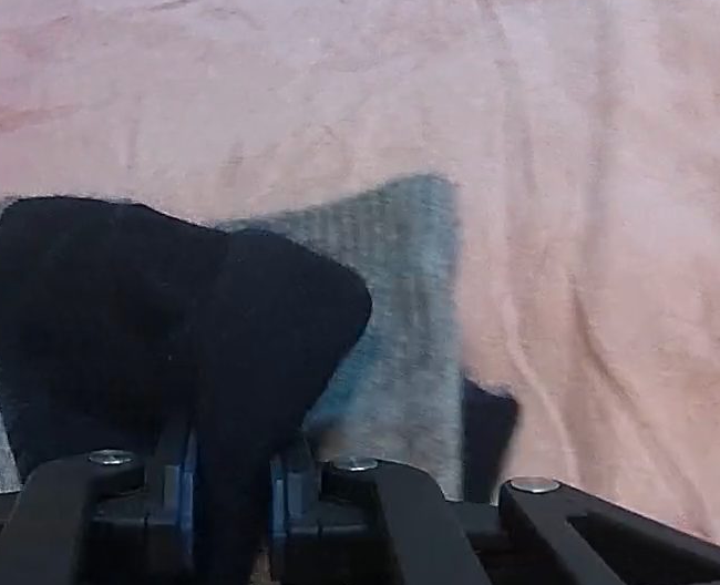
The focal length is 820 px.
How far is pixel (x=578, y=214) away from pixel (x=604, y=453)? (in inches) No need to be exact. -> 2 in
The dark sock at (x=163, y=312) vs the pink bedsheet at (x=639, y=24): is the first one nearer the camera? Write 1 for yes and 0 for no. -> 1
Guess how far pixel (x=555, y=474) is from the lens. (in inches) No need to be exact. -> 6 in
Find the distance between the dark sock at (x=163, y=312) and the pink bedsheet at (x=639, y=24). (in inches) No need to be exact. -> 6 in
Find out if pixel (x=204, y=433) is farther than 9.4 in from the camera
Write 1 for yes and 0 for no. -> 0
